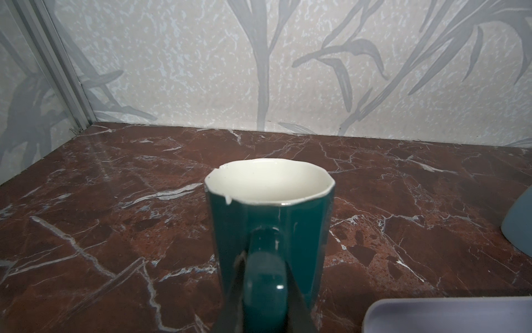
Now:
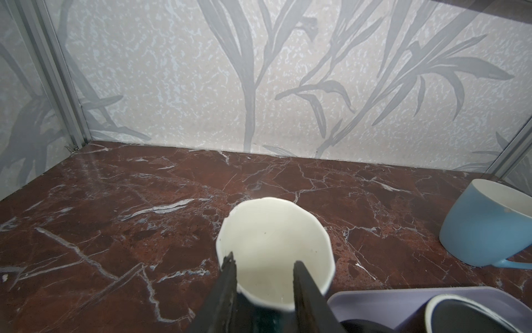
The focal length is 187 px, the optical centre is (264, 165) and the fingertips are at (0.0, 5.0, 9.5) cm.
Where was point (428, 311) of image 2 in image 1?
out of view
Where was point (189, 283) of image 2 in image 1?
[195, 283]
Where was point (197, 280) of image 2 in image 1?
[205, 279]
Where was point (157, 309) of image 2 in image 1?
[158, 315]
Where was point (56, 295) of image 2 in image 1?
[45, 295]
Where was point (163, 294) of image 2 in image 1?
[165, 296]
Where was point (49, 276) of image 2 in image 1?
[40, 272]
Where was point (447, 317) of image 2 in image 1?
out of view
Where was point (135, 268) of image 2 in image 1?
[135, 264]
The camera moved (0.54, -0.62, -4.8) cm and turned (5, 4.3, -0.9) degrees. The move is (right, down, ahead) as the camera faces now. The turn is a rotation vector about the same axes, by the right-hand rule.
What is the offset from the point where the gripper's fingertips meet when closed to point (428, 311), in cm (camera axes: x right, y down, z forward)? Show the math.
Match in image 1: out of view, so can't triangulate
Depth by eye: about 12.4 cm
Right of the camera: about 10.9 cm
Down from the camera: about 9.1 cm
From the fingertips = (right, down, depth) - fingertips = (10.9, 9.1, 12.4) - (0.0, 5.0, 9.5) = (10.9, 4.1, 2.9) cm
Between the fingers? no
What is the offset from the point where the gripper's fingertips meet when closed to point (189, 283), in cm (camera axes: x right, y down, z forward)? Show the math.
Match in image 1: (195, 283)
Lens distortion: small
With the camera's turn undone = (195, 283) rotated by (-5, -4.3, 0.9) degrees = (171, 310)
Parallax in y = 310 - 283 = 27 px
Pixels from centre = 310 - 165 = 145 px
Depth = (focal length * move down - pixels from centre * move ahead) / parallax = (187 * (-0.62) - 145 * (-4.8)) / 27 = (-115.94 - (-696)) / 27 = 580.06 / 27 = 21.5 cm
Right of the camera: about -8.7 cm
Down from the camera: about 12.7 cm
From the fingertips = (right, down, depth) - fingertips = (-8.7, 12.7, 21.5) - (0.0, 5.0, 9.5) = (-8.7, 7.7, 12.0) cm
Between the fingers? no
